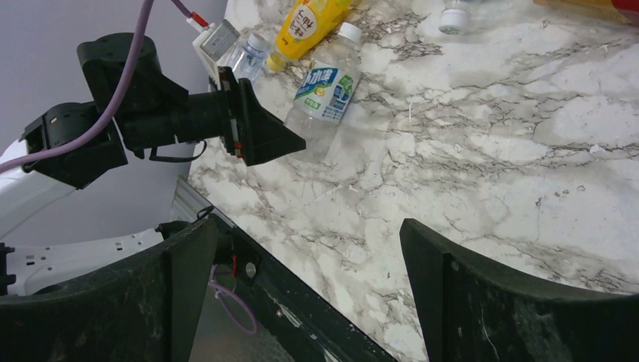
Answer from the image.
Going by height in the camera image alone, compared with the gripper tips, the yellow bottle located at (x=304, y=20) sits higher.
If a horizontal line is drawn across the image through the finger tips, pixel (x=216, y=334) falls below it.
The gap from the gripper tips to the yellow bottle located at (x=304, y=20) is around 41 centimeters.
